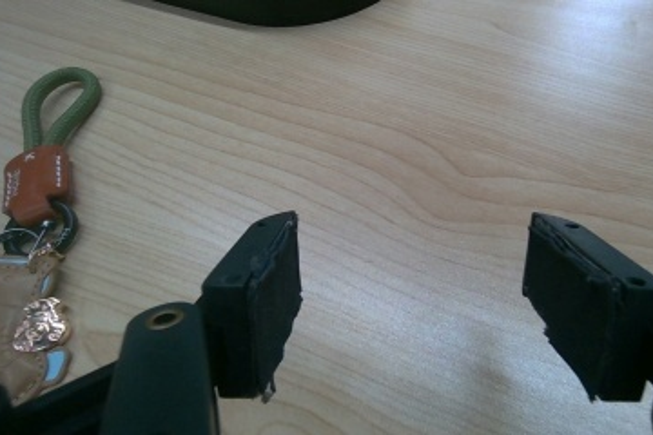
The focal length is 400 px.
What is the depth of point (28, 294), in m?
0.141
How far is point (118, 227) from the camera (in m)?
0.167
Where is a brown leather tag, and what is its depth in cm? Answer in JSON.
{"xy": [38, 173], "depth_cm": 17.0}
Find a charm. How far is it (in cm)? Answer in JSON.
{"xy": [44, 328], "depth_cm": 13.8}
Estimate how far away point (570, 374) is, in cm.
12.6
